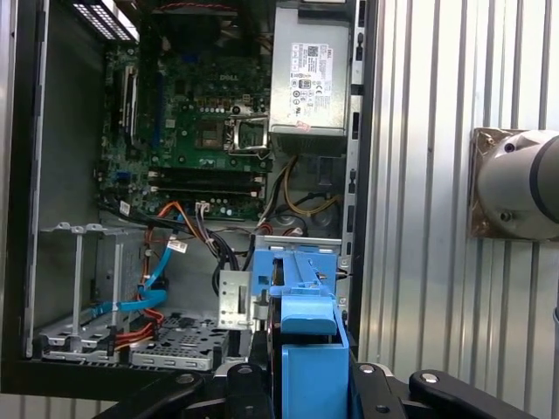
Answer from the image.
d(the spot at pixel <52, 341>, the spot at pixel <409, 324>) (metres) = 0.458
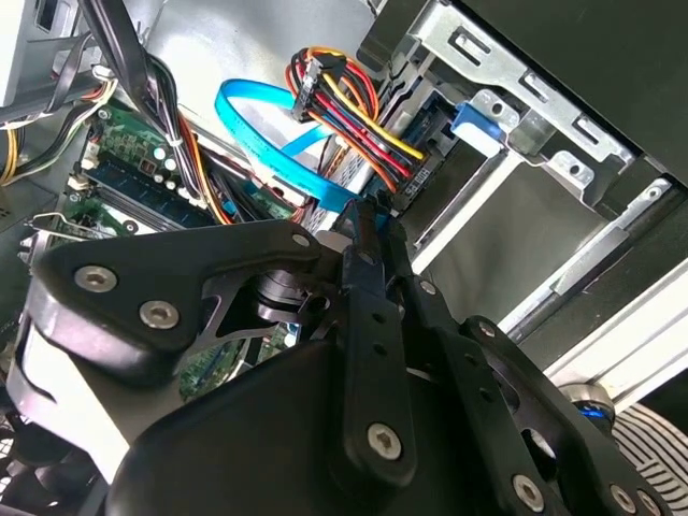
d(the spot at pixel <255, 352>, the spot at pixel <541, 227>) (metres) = 0.212
